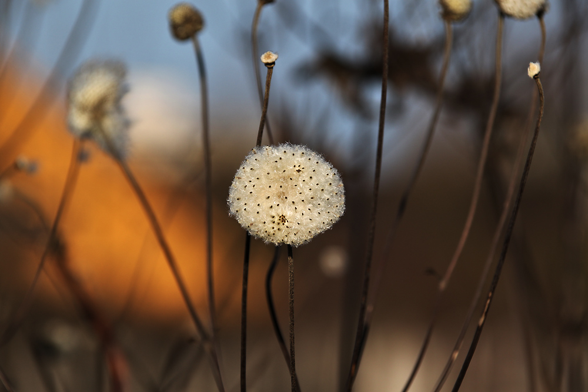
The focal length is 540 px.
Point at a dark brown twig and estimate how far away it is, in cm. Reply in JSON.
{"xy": [208, 189], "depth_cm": 11.8}
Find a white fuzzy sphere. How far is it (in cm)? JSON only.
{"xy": [286, 194], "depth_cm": 8.9}
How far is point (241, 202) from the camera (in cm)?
8.9
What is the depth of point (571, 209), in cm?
16.3
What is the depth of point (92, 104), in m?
0.155
